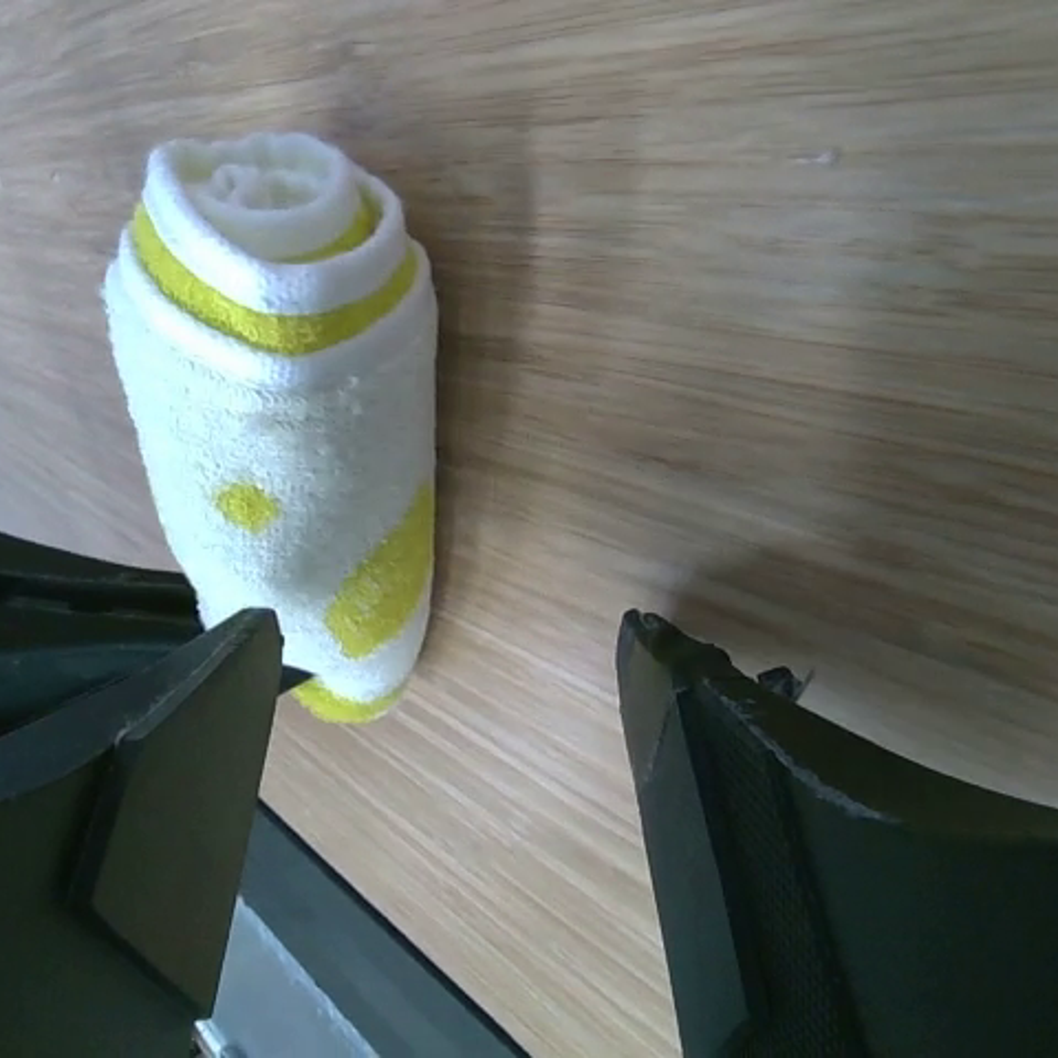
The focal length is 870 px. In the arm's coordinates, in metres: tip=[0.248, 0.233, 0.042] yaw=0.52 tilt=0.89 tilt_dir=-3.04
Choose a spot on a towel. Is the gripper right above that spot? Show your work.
Towel: pixel (270, 292)
Going straight down, the gripper lands at: (561, 569)
Gap right in the image ≈ -0.020 m
Gap up in the image ≈ 0.058 m
Image right, in the arm's axes = (cos(yaw), sin(yaw)) = (cos(0.52), sin(0.52)) = (0.868, 0.497)
Image up, in the arm's axes = (-sin(yaw), cos(yaw)) = (-0.497, 0.868)
Move = gap right × image right + gap up × image up = -0.020 × (0.868, 0.497) + 0.058 × (-0.497, 0.868) = (-0.046, 0.040) m
Goal = tip + move = (0.248, 0.233) + (-0.046, 0.040) = (0.202, 0.273) m
Length of the move = √((-0.046)² + 0.040²) = 0.061 m
Lined up (within 0.02 m)? 0.061 ≥ 0.02, so no
